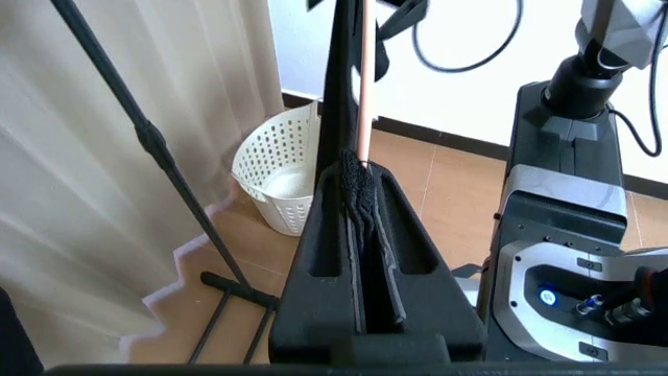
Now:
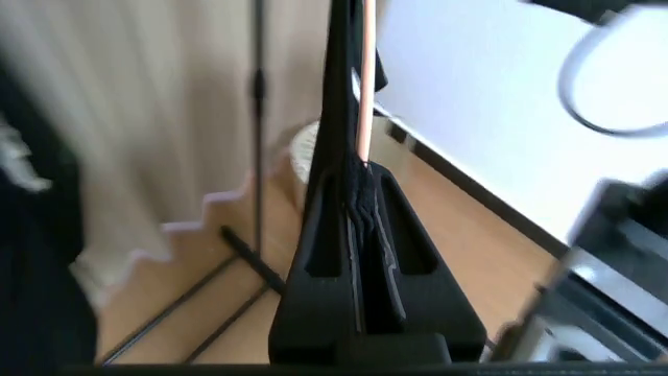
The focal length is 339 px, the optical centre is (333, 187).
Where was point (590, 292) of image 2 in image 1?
[543, 203]
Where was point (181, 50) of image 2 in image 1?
[65, 130]
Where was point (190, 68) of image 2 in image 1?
[86, 143]
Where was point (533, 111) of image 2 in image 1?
[444, 41]
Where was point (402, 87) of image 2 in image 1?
[317, 67]
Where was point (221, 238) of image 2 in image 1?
[205, 286]
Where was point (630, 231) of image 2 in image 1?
[557, 127]
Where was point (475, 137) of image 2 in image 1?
[403, 86]
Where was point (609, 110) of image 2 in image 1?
[508, 13]
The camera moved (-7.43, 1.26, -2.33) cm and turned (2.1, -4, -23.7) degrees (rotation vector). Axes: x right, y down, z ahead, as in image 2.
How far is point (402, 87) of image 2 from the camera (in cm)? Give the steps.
Same point in image 1: (317, 67)
Lens distortion: small
Without the rotation = (317, 67) rotated by (-2.1, 4, 23.7) degrees = (387, 88)
Shift in x = 387 - 402 = -15 px
Pixels from centre = 387 - 333 = 54 px
Depth = (focal length · move right - pixels from centre · move ahead) / shift = (339 · (-7.43) - 54 · (-2.33)) / (-15) = (-2518.77 - (-125.82)) / (-15) = -2392.95 / (-15) = 159.5 cm
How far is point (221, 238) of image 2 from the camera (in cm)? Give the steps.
Same point in image 1: (205, 286)
Lens distortion: small
Without the rotation = (205, 286) rotated by (-2.1, 4, 23.7) degrees = (199, 242)
Shift in x = 199 - 221 = -22 px
Pixels from centre = 199 - 333 = -134 px
Depth = (focal length · move right - pixels from centre · move ahead) / shift = (339 · (-7.43) - (-134) · (-2.33)) / (-22) = (-2518.77 - 312.22) / (-22) = -2830.99 / (-22) = 128.7 cm
